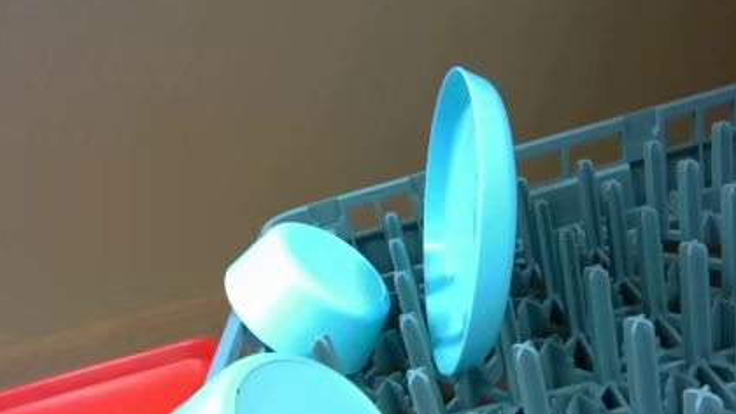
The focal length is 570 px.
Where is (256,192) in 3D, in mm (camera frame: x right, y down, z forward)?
(-122, -15, 622)

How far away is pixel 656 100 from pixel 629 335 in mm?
410

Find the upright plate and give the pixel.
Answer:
(472, 214)

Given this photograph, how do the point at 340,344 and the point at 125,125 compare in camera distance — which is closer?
the point at 340,344

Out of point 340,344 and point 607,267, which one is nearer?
point 340,344

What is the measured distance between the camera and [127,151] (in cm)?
60.6

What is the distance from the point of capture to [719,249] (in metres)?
0.43

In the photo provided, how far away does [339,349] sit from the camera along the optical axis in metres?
0.35

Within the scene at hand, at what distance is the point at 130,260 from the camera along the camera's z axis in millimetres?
648

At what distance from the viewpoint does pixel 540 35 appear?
0.57m

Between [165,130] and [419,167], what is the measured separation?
271 millimetres

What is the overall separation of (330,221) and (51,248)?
0.35 metres

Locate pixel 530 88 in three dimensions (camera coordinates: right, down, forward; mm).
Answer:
(164, -119, 590)

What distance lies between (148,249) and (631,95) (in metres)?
0.55

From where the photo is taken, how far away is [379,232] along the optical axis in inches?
20.64

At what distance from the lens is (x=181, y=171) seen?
0.61 meters

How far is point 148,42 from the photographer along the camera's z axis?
0.57 metres

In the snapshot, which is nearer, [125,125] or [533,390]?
[533,390]
